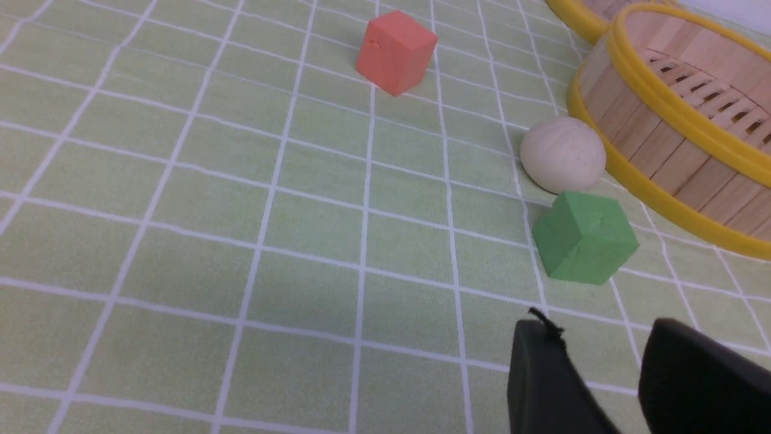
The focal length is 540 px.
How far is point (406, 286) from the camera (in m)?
0.259
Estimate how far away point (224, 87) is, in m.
0.307
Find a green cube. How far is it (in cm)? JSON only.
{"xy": [585, 237], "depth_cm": 27.3}
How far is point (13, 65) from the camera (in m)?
0.266
